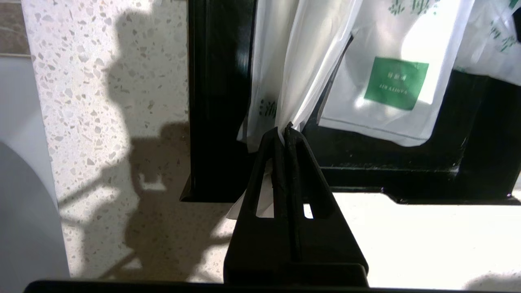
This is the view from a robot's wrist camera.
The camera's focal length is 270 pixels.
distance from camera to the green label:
15.8 cm
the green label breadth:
3.0 cm
